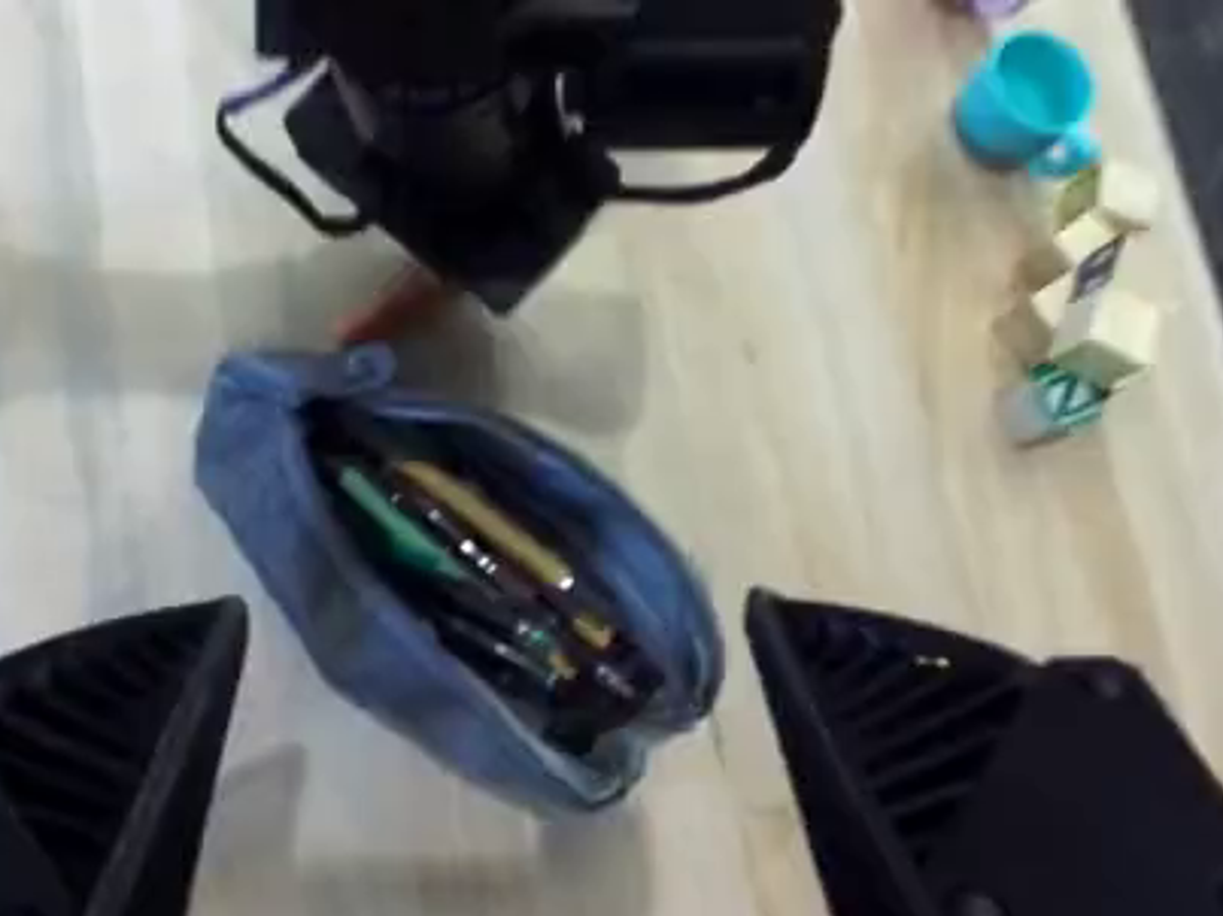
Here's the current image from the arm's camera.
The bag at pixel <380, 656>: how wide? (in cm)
11.8 centimeters
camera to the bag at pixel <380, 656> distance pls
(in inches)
15.3 inches
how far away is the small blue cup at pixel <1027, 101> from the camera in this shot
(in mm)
557 millimeters
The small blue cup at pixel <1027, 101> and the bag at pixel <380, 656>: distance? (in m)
0.437 meters
